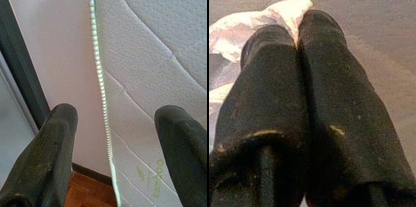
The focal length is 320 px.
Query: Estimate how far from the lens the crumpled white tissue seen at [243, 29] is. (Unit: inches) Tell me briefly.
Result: I'd estimate 4.9 inches.
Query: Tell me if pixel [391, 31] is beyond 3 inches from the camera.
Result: yep
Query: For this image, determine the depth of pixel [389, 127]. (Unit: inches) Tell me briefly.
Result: It's roughly 2.6 inches from the lens.
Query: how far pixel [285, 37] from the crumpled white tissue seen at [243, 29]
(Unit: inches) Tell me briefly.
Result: Roughly 1.1 inches.
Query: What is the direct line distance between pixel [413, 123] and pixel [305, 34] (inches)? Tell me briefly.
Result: Roughly 3.5 inches.
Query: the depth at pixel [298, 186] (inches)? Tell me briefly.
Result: Depth: 2.6 inches.
